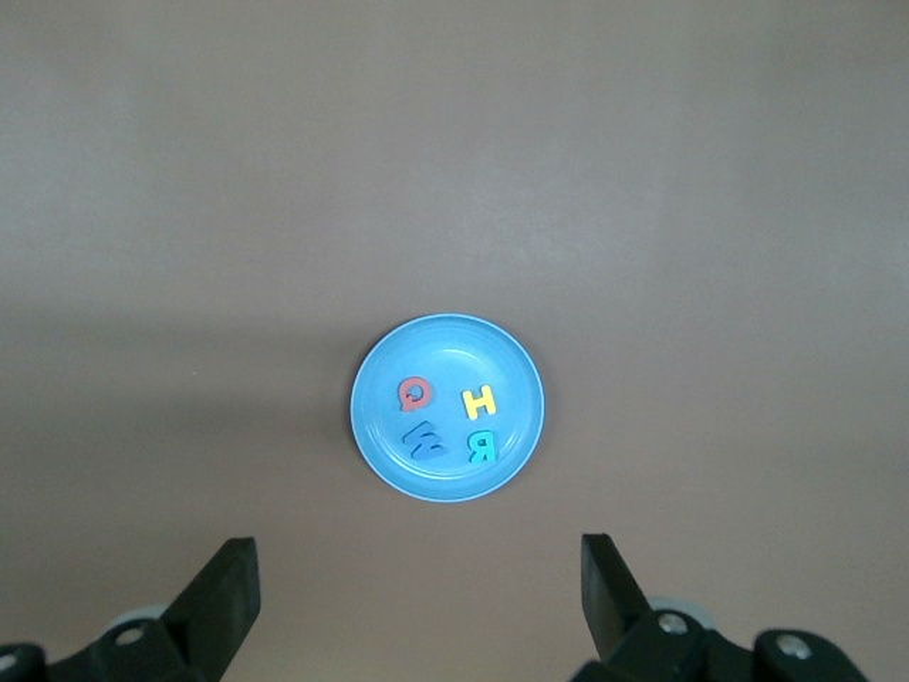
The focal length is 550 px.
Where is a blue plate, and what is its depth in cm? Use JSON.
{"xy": [446, 401], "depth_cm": 57.5}
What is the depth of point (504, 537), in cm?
60.3
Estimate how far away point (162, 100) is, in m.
0.524
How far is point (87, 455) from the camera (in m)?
0.565
